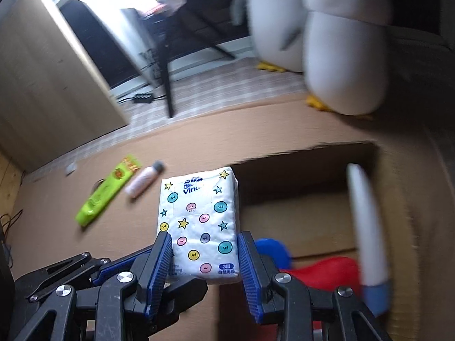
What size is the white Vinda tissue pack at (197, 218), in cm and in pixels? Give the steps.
Physical span ≈ 6.3 cm
Edges: (195, 173), (201, 278)
Apparent span = sqrt((201 - 195)^2 + (278 - 173)^2) = 105 px
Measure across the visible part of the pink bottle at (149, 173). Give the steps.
Physical span ≈ 7.7 cm
Edges: (127, 196), (162, 161)
Apparent span = sqrt((162 - 127)^2 + (196 - 161)^2) = 49 px
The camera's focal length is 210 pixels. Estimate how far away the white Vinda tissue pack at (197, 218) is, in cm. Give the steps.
Distance = focal length * physical span / apparent span = 210 * 6.3 / 105 = 12.6 cm
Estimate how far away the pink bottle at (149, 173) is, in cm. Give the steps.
Distance = focal length * physical span / apparent span = 210 * 7.7 / 49 = 33.0 cm
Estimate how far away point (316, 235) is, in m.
0.20
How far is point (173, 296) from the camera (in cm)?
9.2
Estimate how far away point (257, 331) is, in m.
0.14
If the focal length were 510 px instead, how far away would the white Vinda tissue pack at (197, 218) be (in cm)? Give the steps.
Distance = focal length * physical span / apparent span = 510 * 6.3 / 105 = 30.6 cm
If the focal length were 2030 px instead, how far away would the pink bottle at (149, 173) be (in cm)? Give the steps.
Distance = focal length * physical span / apparent span = 2030 * 7.7 / 49 = 319.0 cm
